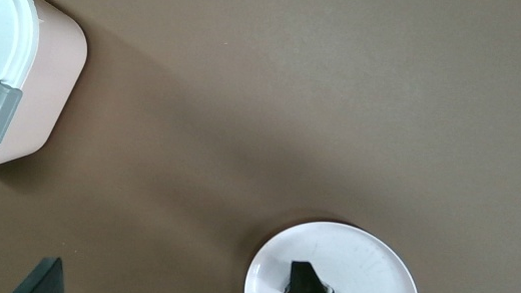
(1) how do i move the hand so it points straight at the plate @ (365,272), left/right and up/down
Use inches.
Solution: 7.4 in to the right and 4.9 in down
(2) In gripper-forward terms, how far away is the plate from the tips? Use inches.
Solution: 9.5 in
